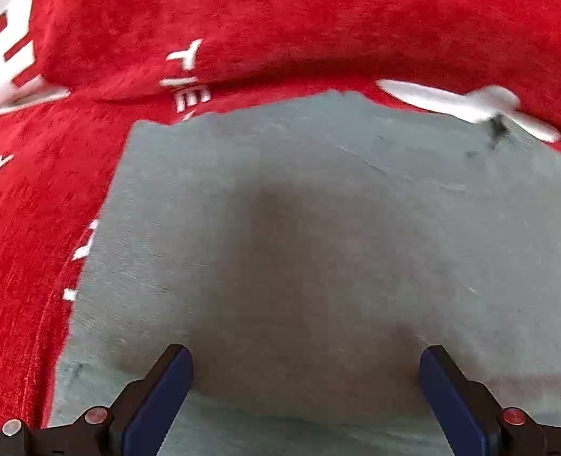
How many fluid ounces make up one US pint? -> 16 fluid ounces
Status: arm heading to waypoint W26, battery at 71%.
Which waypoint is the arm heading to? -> The arm is heading to waypoint W26.
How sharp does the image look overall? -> Rather soft and slightly blurry
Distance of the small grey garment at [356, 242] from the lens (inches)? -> 6.9 inches
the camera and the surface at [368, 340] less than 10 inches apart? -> yes
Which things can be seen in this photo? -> A grey piece of fabric, a red plush surface with white markings, and the dark fingers of a gripper are in view.
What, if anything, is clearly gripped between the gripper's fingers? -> Nothing clearly gripped
